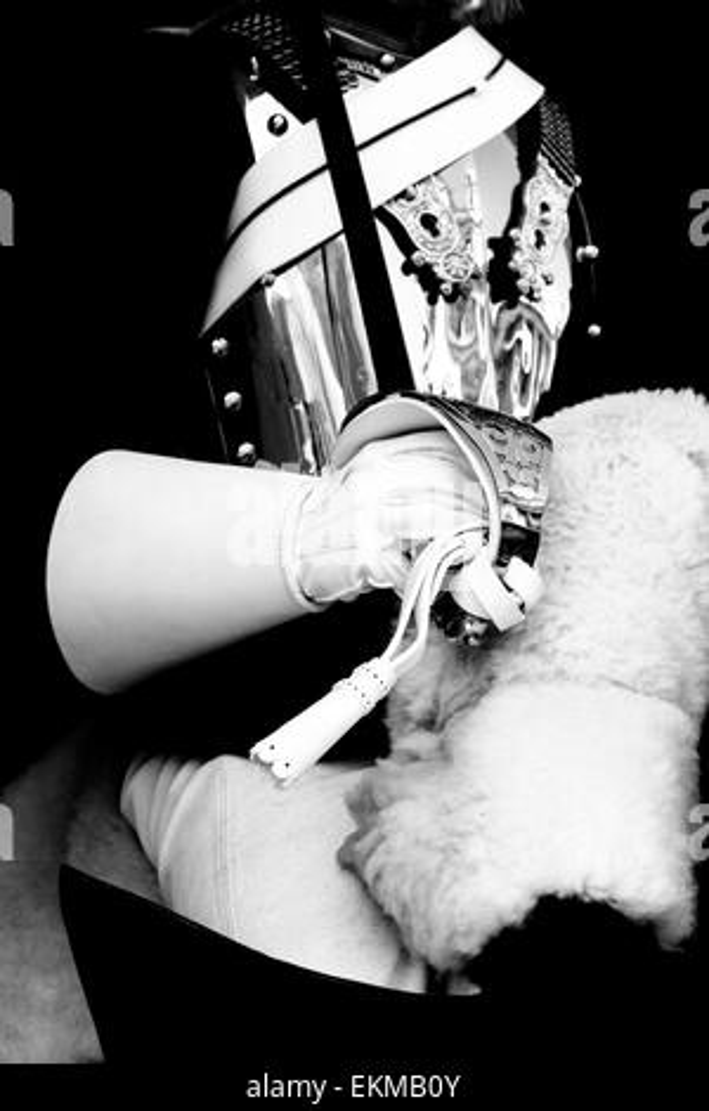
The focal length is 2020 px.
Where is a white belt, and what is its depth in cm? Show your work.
Position in the image: (386, 152)
Edges: (206, 315), (509, 62)
Span in pixels = √((509 - 206)² + (315 - 62)²) = 395 px
Real span ≈ 32.0 cm
Depth = focal length × real span / span in pixels = 2020 × 32.0 / 395 = 163.6 cm
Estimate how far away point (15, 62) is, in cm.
153.1
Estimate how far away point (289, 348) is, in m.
1.584
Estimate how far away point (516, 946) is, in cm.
121.5
